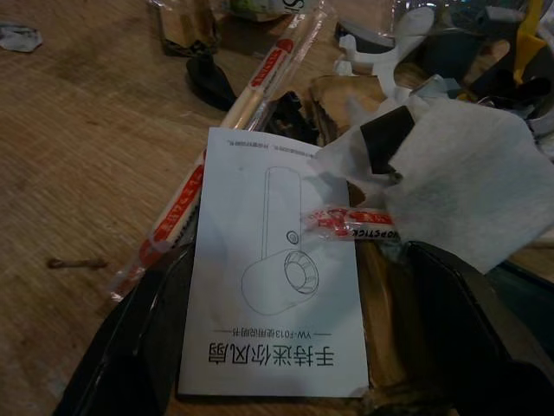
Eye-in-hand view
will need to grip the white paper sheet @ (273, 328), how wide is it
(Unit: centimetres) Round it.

5 centimetres

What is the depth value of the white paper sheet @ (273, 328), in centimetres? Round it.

It's about 10 centimetres away.

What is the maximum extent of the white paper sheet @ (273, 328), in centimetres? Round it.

9 centimetres end to end.

